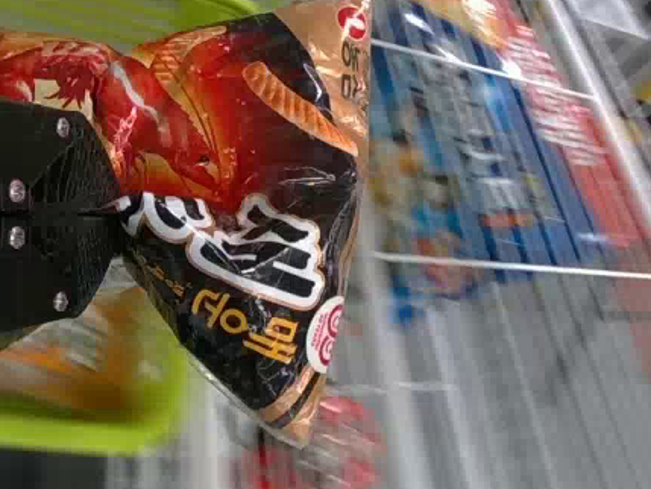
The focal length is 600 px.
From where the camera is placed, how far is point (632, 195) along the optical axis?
44.9 centimetres

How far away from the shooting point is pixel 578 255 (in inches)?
17.23

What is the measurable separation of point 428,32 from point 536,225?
0.614ft

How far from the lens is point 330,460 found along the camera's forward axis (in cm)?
58.8

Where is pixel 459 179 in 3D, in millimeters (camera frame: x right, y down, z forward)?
(103, -50, 462)

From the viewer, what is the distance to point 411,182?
0.486m

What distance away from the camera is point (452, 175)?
0.465 m

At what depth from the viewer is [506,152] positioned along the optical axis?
460mm

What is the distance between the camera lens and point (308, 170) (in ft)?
0.591

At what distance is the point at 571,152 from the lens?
46.2 cm

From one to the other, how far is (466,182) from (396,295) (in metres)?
0.110

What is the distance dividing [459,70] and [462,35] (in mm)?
36

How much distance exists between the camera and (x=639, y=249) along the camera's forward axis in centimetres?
44.0

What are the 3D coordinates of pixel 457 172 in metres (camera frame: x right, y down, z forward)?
(0.103, -0.056, 0.464)

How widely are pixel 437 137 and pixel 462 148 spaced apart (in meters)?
0.023

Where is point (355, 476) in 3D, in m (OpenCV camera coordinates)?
(0.029, 0.225, 0.592)
